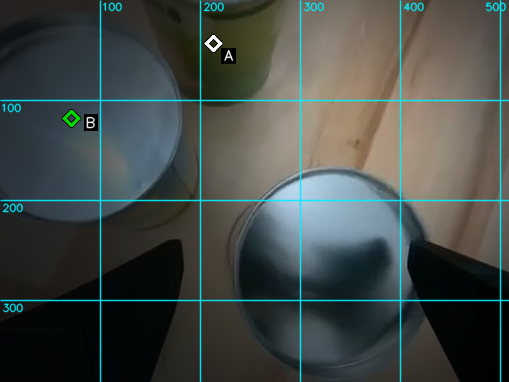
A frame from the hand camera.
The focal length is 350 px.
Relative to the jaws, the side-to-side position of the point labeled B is 7 cm left.
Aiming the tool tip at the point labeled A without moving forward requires 3 cm left and 6 cm up.
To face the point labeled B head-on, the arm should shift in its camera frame up.
